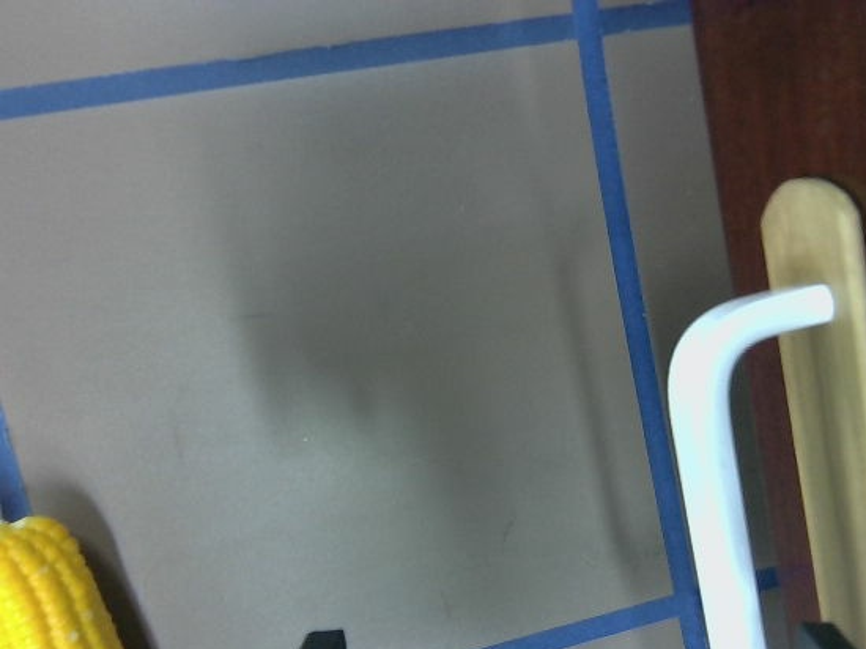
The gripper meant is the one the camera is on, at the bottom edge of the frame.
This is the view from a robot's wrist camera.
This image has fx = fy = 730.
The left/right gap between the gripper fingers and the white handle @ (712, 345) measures 2.6cm right.
